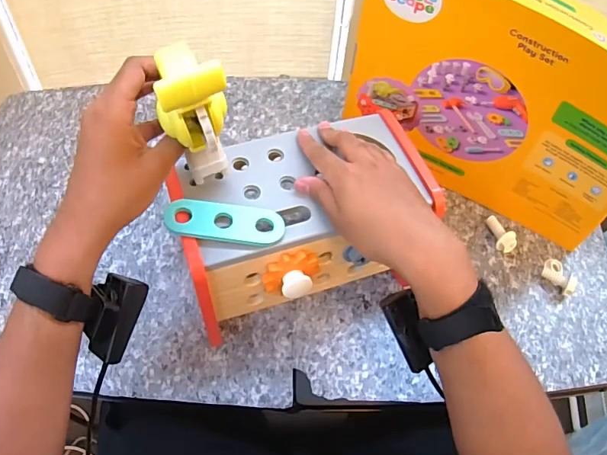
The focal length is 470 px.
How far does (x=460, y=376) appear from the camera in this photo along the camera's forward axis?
334 millimetres

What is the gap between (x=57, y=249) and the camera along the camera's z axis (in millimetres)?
291

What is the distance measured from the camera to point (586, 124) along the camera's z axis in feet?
1.478

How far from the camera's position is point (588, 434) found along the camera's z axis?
37.37 inches

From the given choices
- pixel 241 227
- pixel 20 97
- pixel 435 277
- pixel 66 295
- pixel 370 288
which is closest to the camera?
pixel 66 295

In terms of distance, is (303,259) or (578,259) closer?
(303,259)

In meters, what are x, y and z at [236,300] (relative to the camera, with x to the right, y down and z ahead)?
(-0.061, 0.067, 0.423)

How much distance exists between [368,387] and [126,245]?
33.0cm

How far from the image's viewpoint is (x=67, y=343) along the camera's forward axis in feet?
0.979

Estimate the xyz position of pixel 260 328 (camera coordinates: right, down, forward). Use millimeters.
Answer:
(-47, 111, 503)

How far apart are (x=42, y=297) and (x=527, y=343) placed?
53.2 cm

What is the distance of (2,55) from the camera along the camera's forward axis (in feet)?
2.900

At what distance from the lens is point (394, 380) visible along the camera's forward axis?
48.9 centimetres

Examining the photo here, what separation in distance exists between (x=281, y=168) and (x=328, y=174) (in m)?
0.058

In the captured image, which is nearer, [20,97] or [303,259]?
[303,259]

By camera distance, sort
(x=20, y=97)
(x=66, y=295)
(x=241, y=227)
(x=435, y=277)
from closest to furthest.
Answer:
(x=66, y=295) → (x=435, y=277) → (x=241, y=227) → (x=20, y=97)

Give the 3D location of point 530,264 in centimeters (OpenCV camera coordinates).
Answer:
(31.2, 4.5, 58.4)

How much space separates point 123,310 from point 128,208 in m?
0.081

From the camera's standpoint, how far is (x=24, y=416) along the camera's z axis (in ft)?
0.864

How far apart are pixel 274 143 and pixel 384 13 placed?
0.195 metres

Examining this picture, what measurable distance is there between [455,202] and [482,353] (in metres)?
0.333

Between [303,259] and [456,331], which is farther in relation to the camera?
[303,259]

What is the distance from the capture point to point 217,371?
1.552 ft
